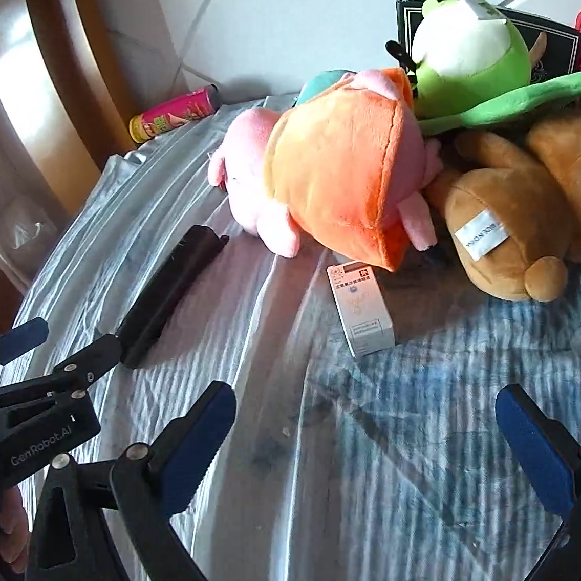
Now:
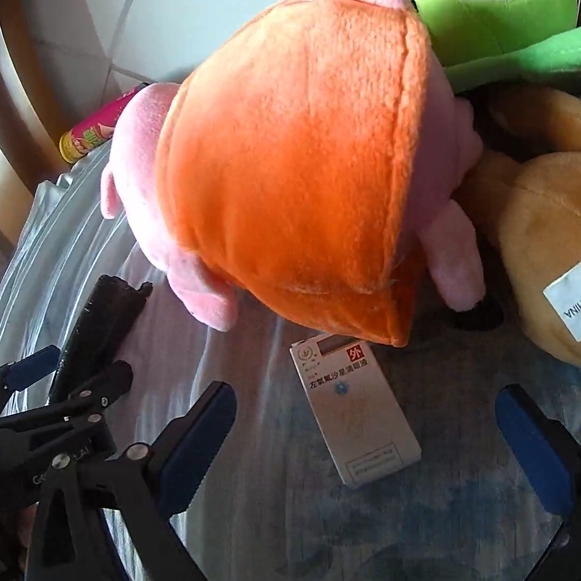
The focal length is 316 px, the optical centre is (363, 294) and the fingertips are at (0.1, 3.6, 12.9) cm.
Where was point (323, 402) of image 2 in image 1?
[342, 295]
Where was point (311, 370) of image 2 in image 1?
[338, 279]
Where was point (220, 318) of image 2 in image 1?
[290, 249]
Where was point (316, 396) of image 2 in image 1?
[338, 292]
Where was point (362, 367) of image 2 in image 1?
[366, 280]
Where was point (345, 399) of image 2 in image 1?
[354, 294]
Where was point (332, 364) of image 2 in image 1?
[350, 277]
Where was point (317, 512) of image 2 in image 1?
[326, 375]
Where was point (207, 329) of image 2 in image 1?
[275, 260]
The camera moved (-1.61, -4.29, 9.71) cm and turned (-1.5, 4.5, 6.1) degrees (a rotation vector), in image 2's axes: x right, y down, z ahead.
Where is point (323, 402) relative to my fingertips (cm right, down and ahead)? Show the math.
In image 1: (342, 295)
Lens distortion: small
Corrected for the turn = (342, 295) rotated by (1.5, -4.5, -6.1) degrees = (317, 290)
Disparity in y = 290 − 402 = -112 px
Pixels from centre = 290 − 294 = -4 px
Depth = (focal length × move down − pixels from centre × move ahead) ÷ disparity = (316 × (-4.29) − (-4) × 9.71) ÷ (-112) = (-1355.64 − (-38.84)) ÷ (-112) = -1316.8 ÷ (-112) = 11.8 cm
Right of the camera ≈ -1.6 cm
Down from the camera ≈ 4.2 cm
From the fingertips = (right, down, depth) − fingertips = (-1.6, 4.2, 11.8) − (0.1, 3.6, 12.9) = (-1.7, 0.6, -1.1) cm
Between the fingers? yes
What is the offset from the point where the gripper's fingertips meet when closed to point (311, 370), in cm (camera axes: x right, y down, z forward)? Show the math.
In image 1: (338, 279)
Lens distortion: small
Corrected for the turn = (338, 279) rotated by (1.5, -4.5, -6.1) degrees = (311, 275)
Disparity in y = 275 − 370 = -95 px
Pixels from centre = 275 − 294 = -19 px
Depth = (focal length × move down − pixels from centre × move ahead) ÷ disparity = (316 × (-4.29) − (-19) × 9.71) ÷ (-95) = (-1355.64 − (-184.49)) ÷ (-95) = -1171.15 ÷ (-95) = 12.3 cm
Right of the camera = (x − centre x) × depth ÷ focal length = (311 − 363) × 12.3 ÷ 316 = -2.0 cm
Down from the camera = (y − centre y) × depth ÷ focal length = (370 − 294) × 12.3 ÷ 316 = 3.0 cm
From the fingertips = (right, down, depth) − fingertips = (-2.0, 3.0, 12.3) − (0.1, 3.6, 12.9) = (-2.1, -0.6, -0.6) cm
Between the fingers? maybe
